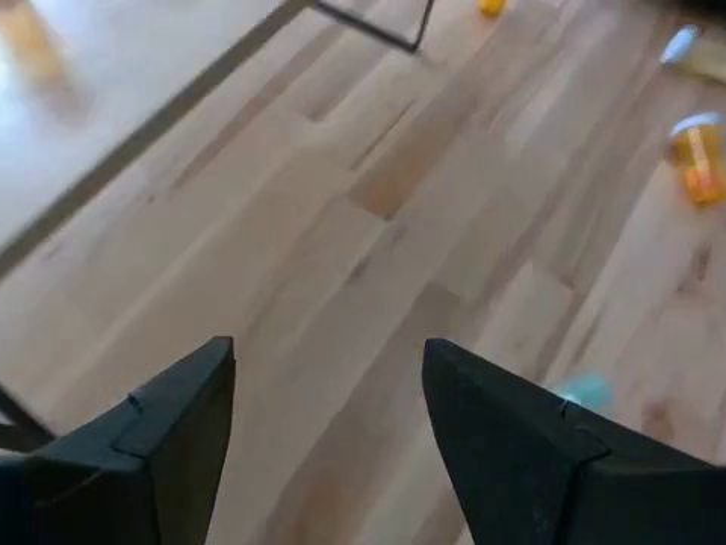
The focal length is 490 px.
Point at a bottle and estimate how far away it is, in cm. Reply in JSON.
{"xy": [699, 133], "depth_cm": 34.6}
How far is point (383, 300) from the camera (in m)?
0.310
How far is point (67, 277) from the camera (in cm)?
31.6
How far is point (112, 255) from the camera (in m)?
0.324
